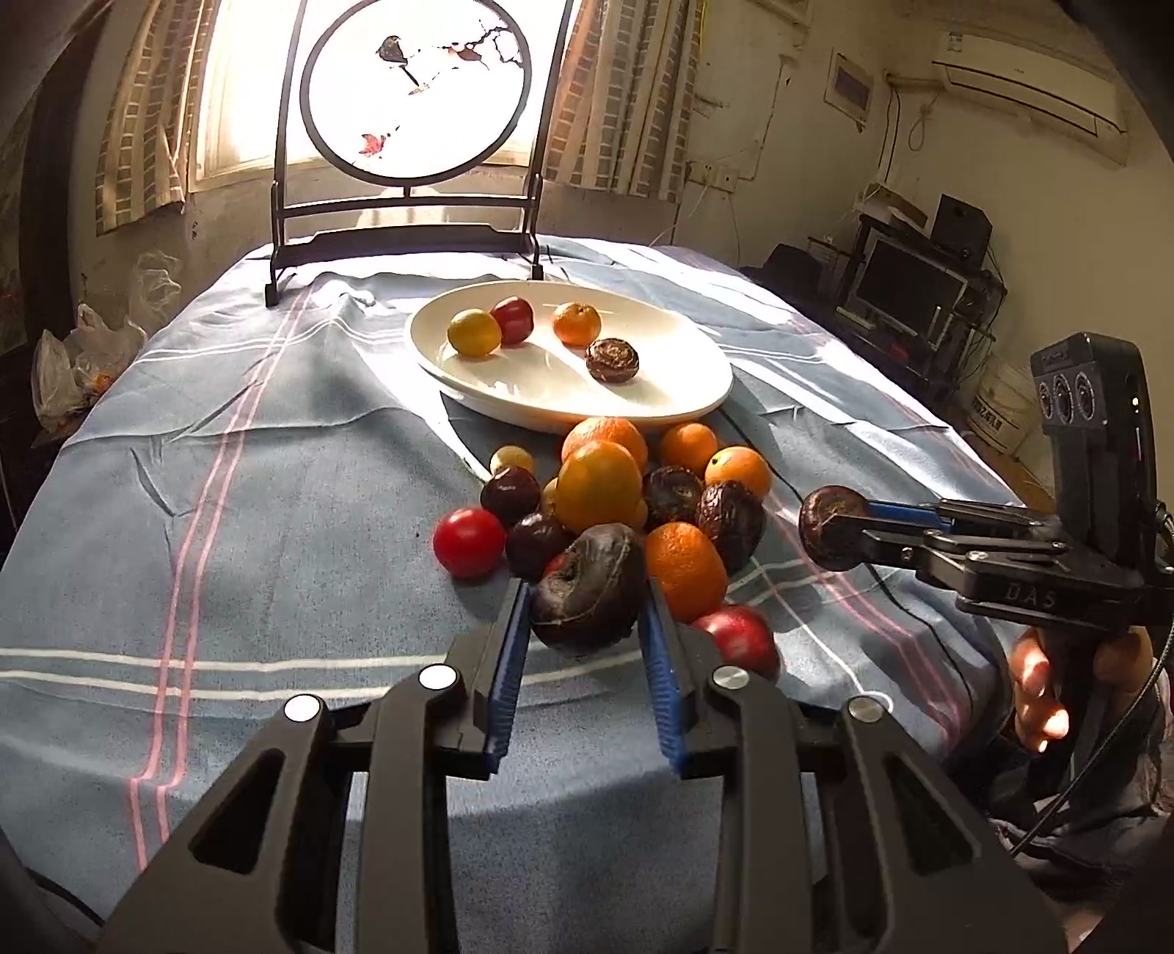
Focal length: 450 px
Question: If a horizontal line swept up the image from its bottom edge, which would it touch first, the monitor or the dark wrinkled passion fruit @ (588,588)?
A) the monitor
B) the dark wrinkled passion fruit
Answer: B) the dark wrinkled passion fruit

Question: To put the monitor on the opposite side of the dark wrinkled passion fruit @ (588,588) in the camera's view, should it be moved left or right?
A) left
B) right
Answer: A) left

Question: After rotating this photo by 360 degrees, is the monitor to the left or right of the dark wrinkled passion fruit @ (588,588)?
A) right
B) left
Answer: A) right

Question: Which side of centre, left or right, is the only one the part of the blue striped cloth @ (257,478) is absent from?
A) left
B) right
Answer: B) right

